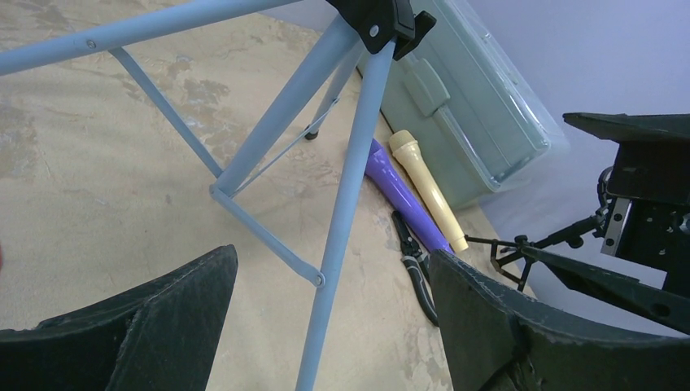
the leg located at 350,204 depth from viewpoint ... 21.8 cm
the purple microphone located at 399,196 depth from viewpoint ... 54.0 cm
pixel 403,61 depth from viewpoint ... 63.5 cm
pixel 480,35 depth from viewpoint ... 61.7 cm
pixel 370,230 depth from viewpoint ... 49.5 cm
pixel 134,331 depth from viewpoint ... 7.7 cm
